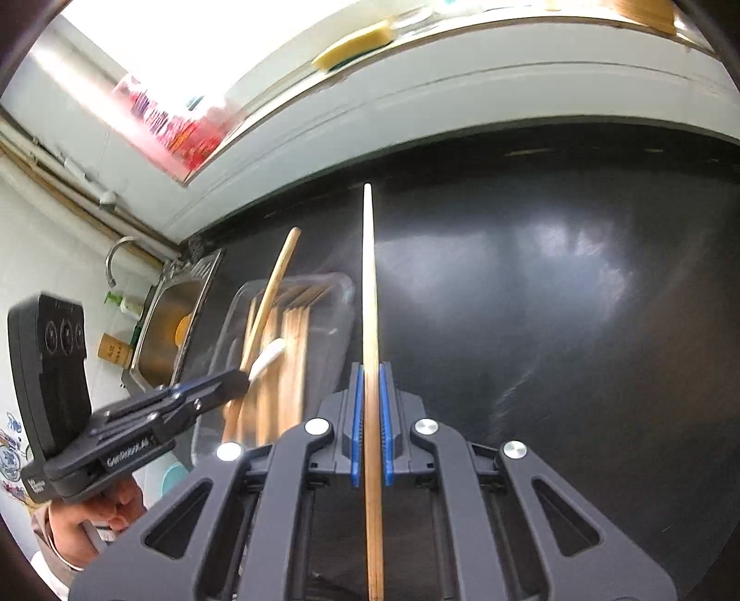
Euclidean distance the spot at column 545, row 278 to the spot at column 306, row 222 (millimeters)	354
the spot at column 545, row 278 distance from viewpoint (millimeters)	212
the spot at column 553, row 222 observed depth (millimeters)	226
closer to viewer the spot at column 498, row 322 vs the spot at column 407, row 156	spot at column 498, row 322
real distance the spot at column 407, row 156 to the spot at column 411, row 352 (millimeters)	254
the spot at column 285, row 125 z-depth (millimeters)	330
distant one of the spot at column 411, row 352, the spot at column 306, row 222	spot at column 306, row 222
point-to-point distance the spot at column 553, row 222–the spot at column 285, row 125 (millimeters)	360
